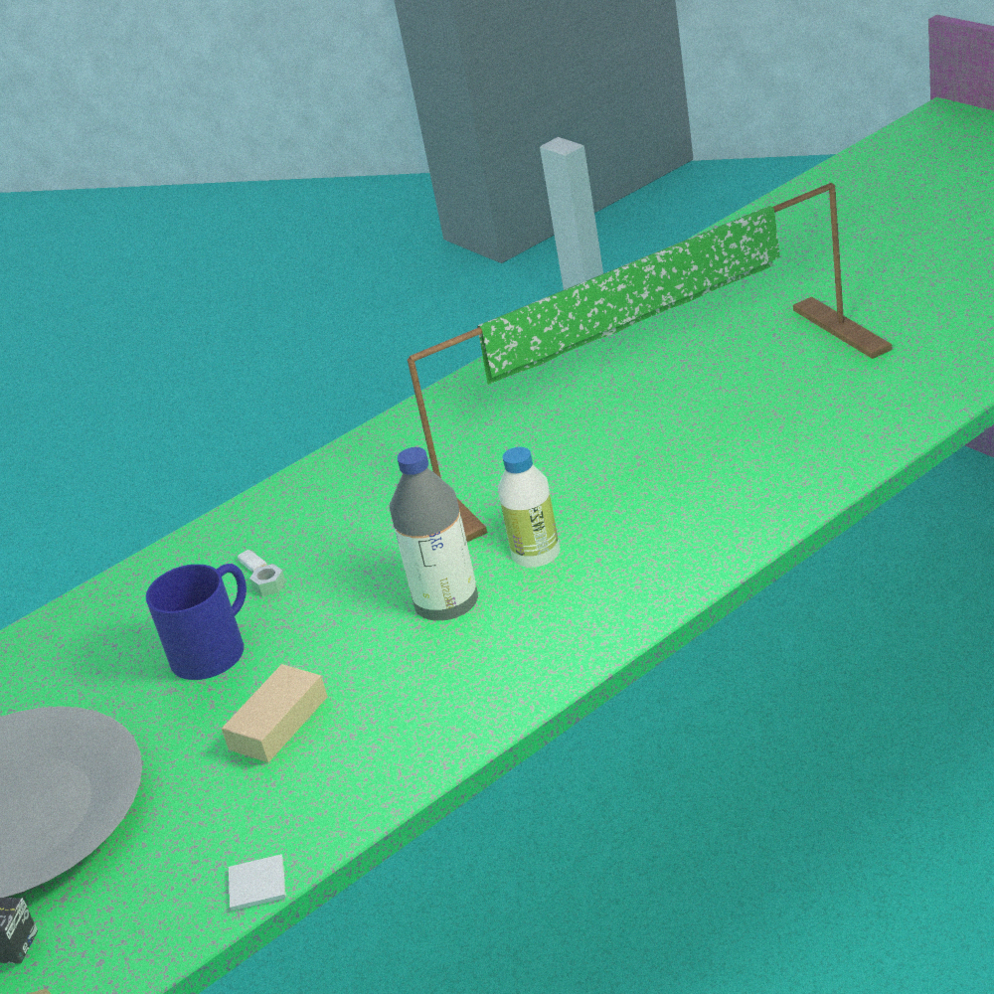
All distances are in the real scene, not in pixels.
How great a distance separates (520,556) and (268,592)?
281mm

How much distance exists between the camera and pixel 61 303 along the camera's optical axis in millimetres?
4047

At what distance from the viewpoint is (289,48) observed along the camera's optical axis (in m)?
4.190

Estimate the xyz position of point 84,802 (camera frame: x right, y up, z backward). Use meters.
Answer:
(-0.397, -0.295, -1.676)

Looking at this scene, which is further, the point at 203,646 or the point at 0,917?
the point at 203,646

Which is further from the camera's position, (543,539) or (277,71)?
(277,71)

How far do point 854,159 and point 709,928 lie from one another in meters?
1.117

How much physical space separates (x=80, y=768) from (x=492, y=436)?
64.9 cm

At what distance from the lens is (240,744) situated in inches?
66.56

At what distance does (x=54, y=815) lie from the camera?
166.9cm

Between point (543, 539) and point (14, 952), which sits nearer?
point (14, 952)

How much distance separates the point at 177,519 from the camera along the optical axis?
3219 millimetres

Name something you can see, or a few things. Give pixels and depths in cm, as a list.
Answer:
- USB stick [250,561]: 195.0 cm
- mug [201,627]: 177.1 cm

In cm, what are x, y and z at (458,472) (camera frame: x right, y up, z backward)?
(-4.5, 2.9, -204.0)

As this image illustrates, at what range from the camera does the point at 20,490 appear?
339.7 cm

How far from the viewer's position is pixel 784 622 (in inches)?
105.99

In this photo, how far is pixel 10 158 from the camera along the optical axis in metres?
4.591

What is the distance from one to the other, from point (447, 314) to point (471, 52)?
54.2 centimetres
